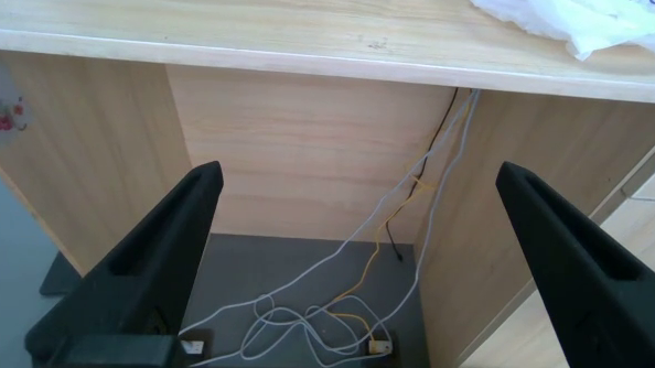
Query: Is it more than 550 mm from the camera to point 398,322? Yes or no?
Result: yes
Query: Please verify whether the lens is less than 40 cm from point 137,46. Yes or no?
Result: yes
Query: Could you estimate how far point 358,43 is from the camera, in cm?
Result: I'd say 33.6 cm.
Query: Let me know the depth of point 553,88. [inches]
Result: Approximately 12.7 in.
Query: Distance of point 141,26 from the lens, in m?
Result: That's 0.327 m.
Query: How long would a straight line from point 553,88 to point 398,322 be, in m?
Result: Best guess: 0.951 m.
